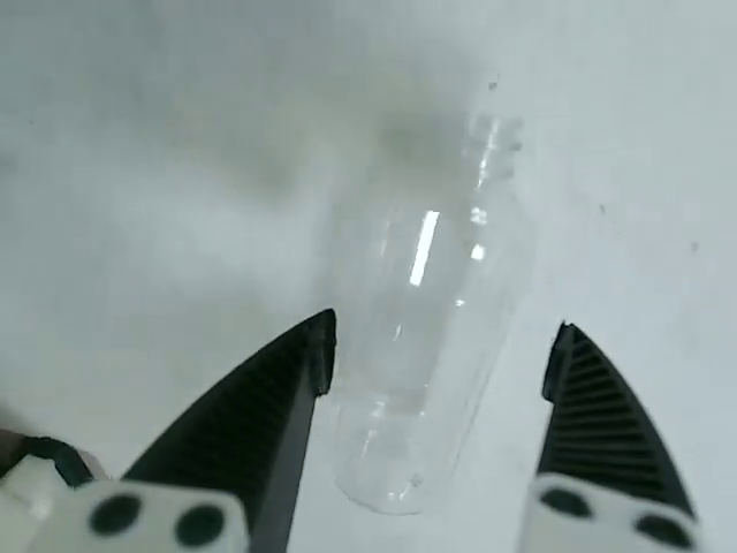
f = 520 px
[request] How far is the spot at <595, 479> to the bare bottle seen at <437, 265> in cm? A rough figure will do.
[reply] 9
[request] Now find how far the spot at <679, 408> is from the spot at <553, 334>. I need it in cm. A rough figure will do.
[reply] 6
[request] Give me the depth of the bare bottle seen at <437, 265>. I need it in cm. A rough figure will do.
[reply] 16
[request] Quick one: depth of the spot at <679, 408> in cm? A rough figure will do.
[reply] 18
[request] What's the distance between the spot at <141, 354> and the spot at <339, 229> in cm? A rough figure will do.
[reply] 8
